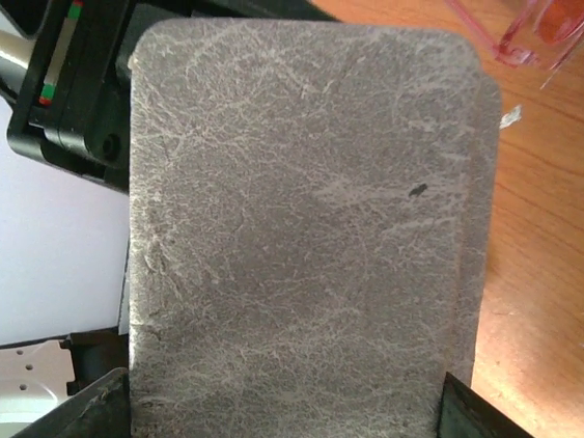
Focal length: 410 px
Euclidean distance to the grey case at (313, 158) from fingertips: 5cm
